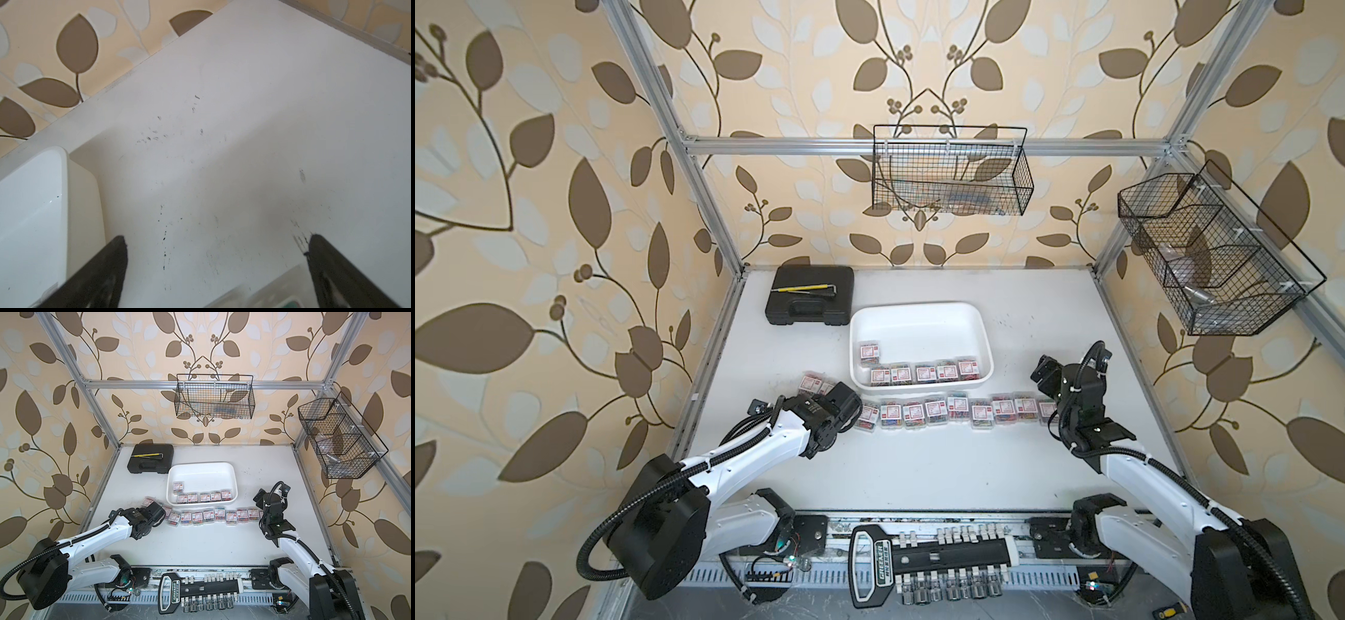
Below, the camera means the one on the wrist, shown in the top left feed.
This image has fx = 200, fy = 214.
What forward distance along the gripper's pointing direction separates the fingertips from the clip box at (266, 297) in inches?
about 1.2 in

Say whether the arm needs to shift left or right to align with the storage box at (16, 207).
left

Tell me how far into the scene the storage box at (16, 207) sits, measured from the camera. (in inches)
about 11.1 in

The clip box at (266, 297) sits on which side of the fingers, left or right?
right

